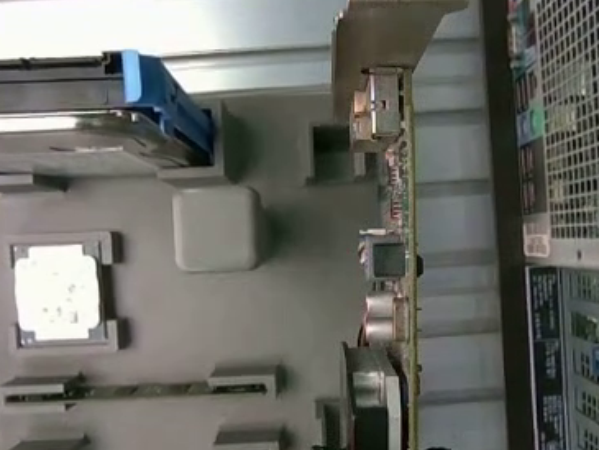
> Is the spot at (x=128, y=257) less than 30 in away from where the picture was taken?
Yes.
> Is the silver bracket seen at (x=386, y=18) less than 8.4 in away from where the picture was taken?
Yes.
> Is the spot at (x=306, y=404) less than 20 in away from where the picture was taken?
Yes.
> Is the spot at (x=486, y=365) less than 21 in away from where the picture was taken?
Yes.
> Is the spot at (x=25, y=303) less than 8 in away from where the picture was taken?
No.
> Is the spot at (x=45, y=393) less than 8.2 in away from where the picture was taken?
No.
